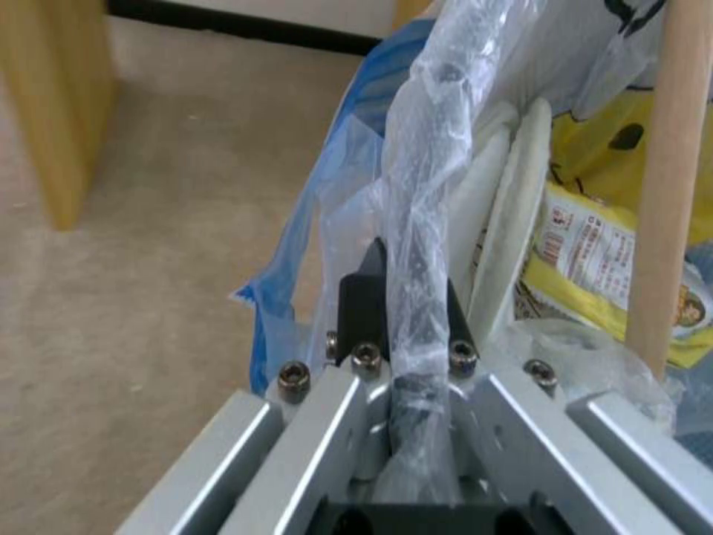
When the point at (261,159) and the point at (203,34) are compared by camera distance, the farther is the point at (203,34).
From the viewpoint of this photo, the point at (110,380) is 42.4 centimetres away.
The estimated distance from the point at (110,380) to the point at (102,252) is 16.8 centimetres.
